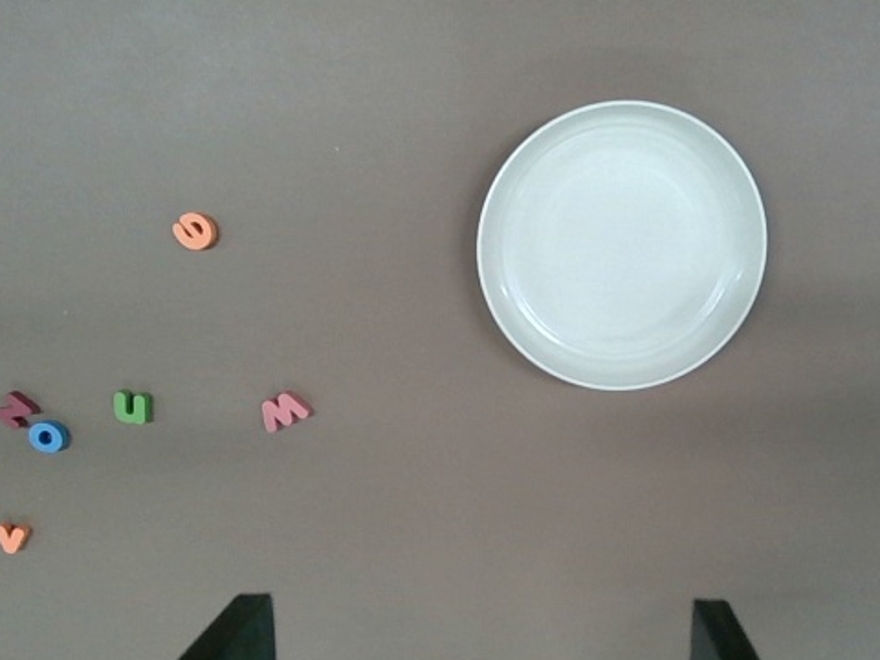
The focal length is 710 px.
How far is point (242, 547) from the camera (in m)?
0.577
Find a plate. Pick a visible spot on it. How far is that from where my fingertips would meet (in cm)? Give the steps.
Where the fingertips would meet: pixel (489, 615), depth ≈ 16.4 cm
Plate: pixel (624, 230), depth ≈ 50.0 cm
Ahead = object depth - fingertip depth = 50.0 - 16.4 = 33.6 cm
Right of the fingertips ≈ 7.3 cm
Down from the fingertips ≈ -14.9 cm
Distance = √(ahead² + right² + down²) = √(33.6² + 7.3² + (-14.9)²) = 37.5 cm
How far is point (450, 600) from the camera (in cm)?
59.2
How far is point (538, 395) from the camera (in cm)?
53.9
